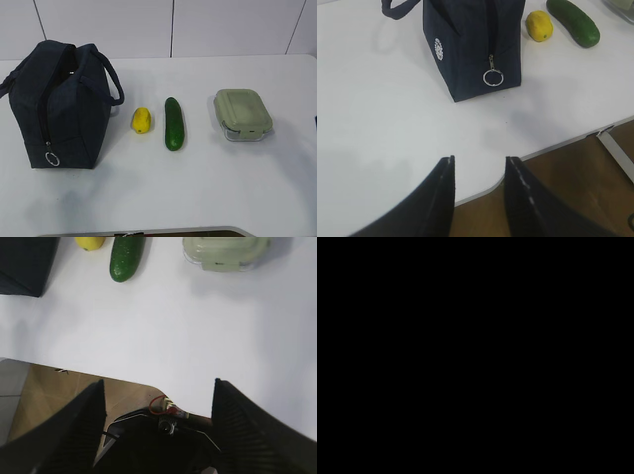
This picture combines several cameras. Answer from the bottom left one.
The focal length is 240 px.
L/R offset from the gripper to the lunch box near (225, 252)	Right: 8.4cm.
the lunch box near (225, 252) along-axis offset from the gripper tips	20.4cm.
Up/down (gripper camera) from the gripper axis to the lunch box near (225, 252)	Up.
